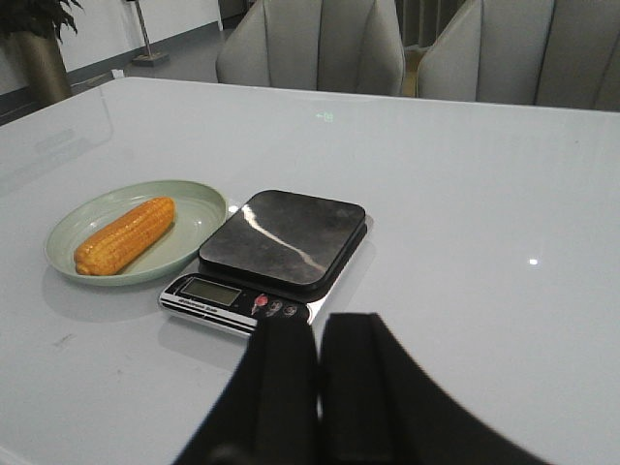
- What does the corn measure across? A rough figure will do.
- 4 cm
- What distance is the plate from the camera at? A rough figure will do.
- 59 cm
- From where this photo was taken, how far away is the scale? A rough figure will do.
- 44 cm
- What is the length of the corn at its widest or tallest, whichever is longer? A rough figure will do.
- 13 cm
